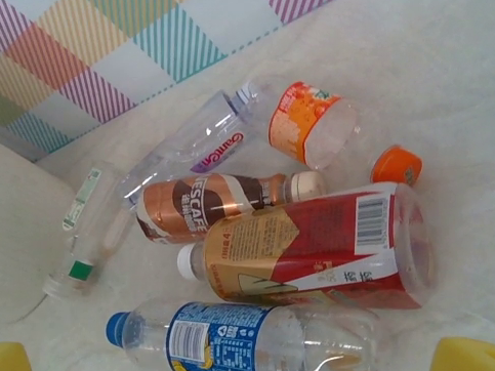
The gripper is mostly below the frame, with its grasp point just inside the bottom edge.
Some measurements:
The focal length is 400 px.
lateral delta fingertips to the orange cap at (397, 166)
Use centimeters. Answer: Right: 11.1 cm.
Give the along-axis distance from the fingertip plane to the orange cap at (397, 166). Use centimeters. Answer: 17.9 cm.
